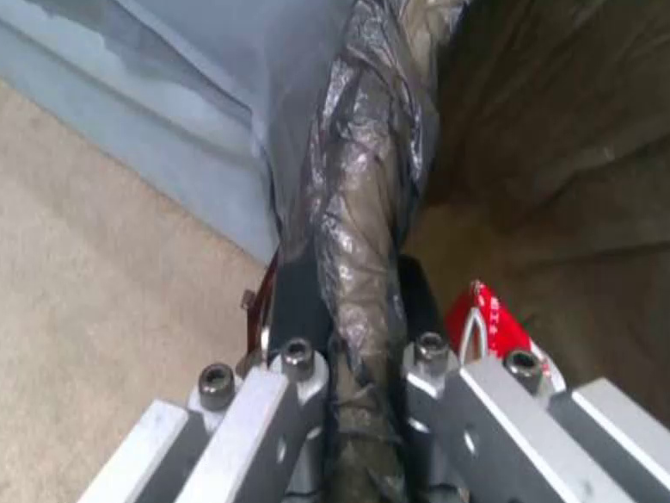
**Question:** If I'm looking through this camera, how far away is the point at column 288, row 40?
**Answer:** 359 millimetres.

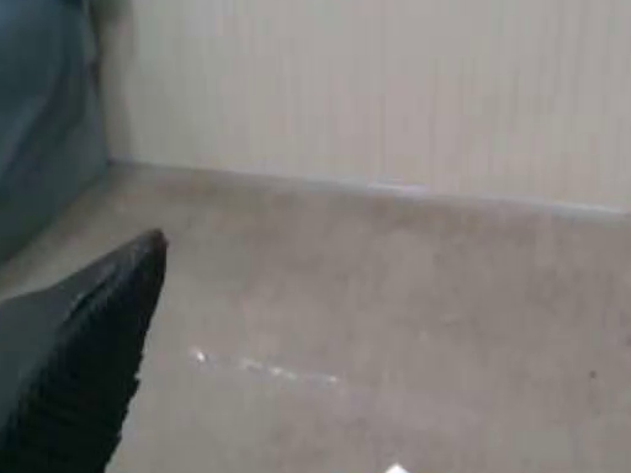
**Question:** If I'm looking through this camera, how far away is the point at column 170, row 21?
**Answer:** 1154 millimetres.

